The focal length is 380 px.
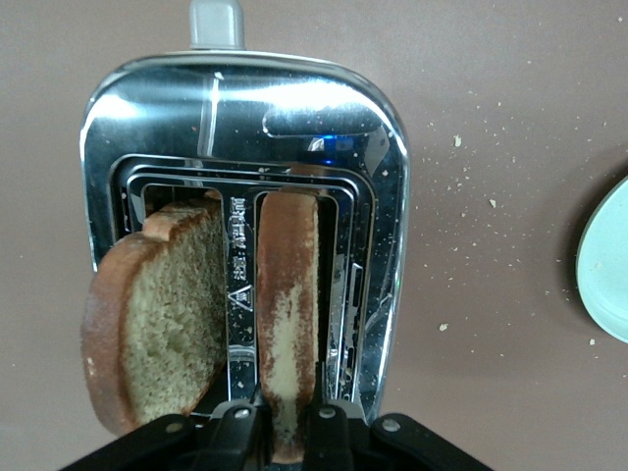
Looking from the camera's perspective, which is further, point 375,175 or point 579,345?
point 579,345

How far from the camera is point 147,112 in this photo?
154mm

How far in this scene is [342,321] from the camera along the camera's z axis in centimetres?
18.4

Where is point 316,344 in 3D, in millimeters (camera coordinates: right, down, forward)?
(0, 36, 131)

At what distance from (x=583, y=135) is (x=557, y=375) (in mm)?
247

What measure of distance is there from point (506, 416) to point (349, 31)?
42.5 centimetres

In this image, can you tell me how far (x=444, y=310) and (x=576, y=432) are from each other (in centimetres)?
22.1

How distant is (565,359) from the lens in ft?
1.283

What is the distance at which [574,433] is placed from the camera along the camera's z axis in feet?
1.386

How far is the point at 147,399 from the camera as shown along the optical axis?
0.161 meters

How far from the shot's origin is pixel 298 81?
147 mm

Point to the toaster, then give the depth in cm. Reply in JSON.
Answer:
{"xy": [245, 97], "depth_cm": 15.0}

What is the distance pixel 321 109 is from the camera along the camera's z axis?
0.490ft

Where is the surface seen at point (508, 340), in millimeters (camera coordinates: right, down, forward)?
(196, 103, 387)

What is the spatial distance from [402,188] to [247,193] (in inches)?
2.61

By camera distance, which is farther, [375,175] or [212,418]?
[375,175]

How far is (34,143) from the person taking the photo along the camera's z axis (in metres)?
0.348

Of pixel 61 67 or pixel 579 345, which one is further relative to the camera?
pixel 579 345
